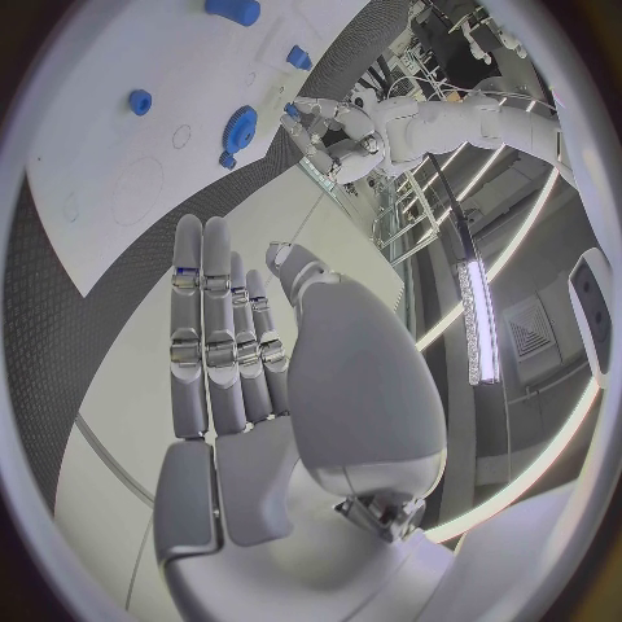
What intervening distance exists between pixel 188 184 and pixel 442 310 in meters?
2.839

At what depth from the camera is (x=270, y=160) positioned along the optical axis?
375 millimetres

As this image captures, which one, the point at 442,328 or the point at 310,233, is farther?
the point at 442,328

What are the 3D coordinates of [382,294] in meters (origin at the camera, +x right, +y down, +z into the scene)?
(0.610, -0.098, 1.293)

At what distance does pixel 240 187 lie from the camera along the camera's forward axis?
341 mm

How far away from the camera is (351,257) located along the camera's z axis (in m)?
1.187

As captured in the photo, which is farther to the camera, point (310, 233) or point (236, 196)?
point (310, 233)

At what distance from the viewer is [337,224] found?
115.6 centimetres

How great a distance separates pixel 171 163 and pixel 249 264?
782mm

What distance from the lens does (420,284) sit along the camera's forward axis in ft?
8.273

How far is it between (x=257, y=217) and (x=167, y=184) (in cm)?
85.3

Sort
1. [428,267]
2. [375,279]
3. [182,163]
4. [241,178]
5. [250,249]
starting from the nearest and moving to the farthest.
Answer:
1. [182,163]
2. [241,178]
3. [250,249]
4. [375,279]
5. [428,267]

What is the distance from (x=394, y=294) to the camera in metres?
1.360

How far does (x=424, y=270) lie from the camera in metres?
2.527

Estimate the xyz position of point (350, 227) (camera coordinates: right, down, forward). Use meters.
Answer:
(0.330, -0.487, 1.199)

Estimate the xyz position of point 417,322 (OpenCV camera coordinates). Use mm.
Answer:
(1628, 134, 2220)

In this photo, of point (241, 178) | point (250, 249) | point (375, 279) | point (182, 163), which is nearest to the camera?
point (182, 163)

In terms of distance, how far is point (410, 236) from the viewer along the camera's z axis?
2.658 metres

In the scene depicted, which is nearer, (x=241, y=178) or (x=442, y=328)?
(x=241, y=178)

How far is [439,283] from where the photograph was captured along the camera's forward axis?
2208 mm

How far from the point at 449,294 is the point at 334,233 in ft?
6.858

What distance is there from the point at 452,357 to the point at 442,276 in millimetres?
1030

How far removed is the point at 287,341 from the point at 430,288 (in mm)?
2548
